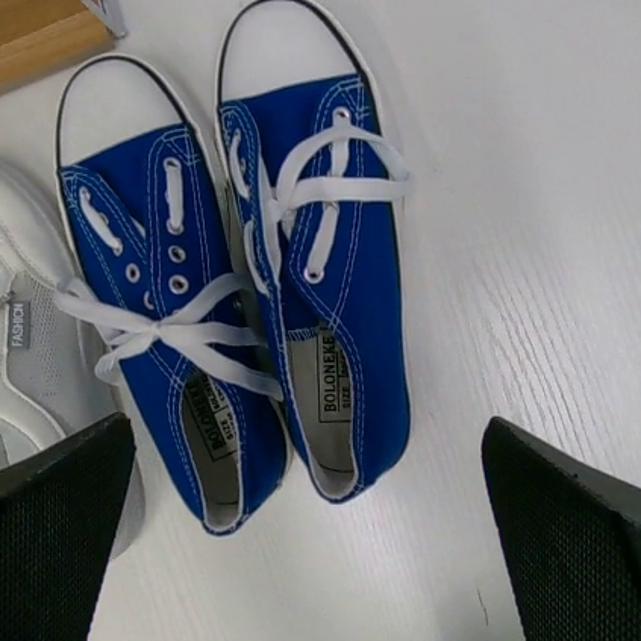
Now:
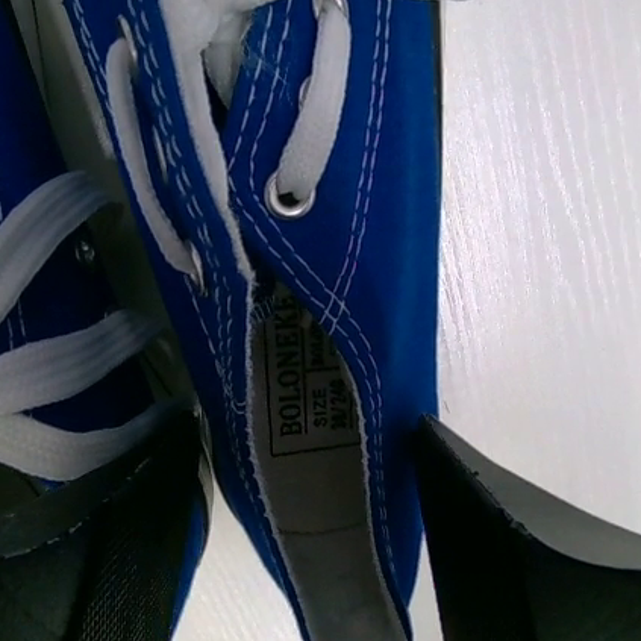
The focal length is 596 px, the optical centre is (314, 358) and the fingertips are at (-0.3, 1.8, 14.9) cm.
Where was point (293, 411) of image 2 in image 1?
[331, 397]
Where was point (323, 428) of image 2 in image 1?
[348, 408]
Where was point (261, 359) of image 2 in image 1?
[314, 364]
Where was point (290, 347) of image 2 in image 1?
[330, 363]
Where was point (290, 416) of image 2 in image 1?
[330, 400]
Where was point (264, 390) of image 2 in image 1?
[315, 383]
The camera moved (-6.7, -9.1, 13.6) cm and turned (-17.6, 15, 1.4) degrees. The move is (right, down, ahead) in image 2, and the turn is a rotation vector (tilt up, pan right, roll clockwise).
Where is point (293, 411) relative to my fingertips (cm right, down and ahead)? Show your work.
Same point in image 1: (331, 397)
Lens distortion: small
Without the rotation = (331, 397) rotated by (17.6, -15, -1.4) degrees = (168, 210)
Disparity in y = 210 − 411 = -201 px
Pixels from centre = 210 − 358 = -148 px
Depth = (focal length × move down − pixels from centre × move ahead) / disparity = (596 × (-9.1) − (-148) × 13.6) / (-201) = (-5423.6 − (-2012.8)) / (-201) = -3410.8 / (-201) = 17.0 cm
Right of the camera = (x − centre x) × depth / focal length = (293 − 314) × 17.0 / 596 = -0.6 cm
Down from the camera = (y − centre y) × depth / focal length = (411 − 358) × 17.0 / 596 = 1.5 cm
Offset = (right, down, depth) − fingertips = (-0.6, 1.5, 17.0) − (-0.3, 1.8, 14.9) = (-0.3, -0.3, 2.1) cm
If I closed now, would that point be between the fingertips? no
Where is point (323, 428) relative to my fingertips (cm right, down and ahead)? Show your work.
Same point in image 1: (348, 408)
Lens distortion: small
Without the rotation = (348, 408) rotated by (17.6, -15, -1.4) degrees = (187, 222)
Disparity in y = 222 − 428 = -206 px
Pixels from centre = 222 − 358 = -136 px
Depth = (focal length × move down − pixels from centre × move ahead) / disparity = (596 × (-9.1) − (-136) × 13.6) / (-206) = (-5423.6 − (-1849.6)) / (-206) = -3574 / (-206) = 17.3 cm
Right of the camera = (x − centre x) × depth / focal length = (323 − 314) × 17.3 / 596 = 0.3 cm
Down from the camera = (y − centre y) × depth / focal length = (428 − 358) × 17.3 / 596 = 2.0 cm
Offset = (right, down, depth) − fingertips = (0.3, 2.0, 17.3) − (-0.3, 1.8, 14.9) = (0.6, 0.2, 2.4) cm
If I closed now, would that point be between the fingertips? no
